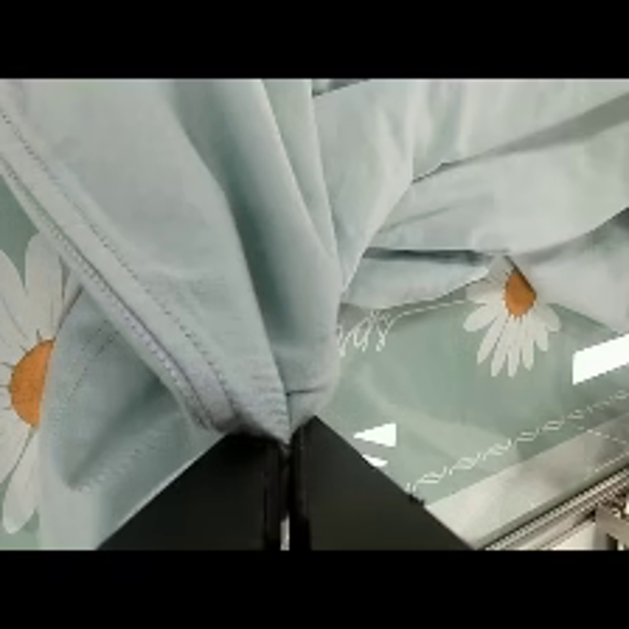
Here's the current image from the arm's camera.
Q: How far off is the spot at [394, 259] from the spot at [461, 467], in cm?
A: 16
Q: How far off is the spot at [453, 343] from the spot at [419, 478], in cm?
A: 9
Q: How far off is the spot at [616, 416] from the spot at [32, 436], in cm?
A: 47
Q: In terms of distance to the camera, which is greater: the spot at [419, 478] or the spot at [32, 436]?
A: spot at [419, 478]
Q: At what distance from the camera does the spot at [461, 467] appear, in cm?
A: 44
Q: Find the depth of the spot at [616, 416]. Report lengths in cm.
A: 56
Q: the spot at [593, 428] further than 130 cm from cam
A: no
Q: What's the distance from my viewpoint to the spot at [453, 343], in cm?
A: 41
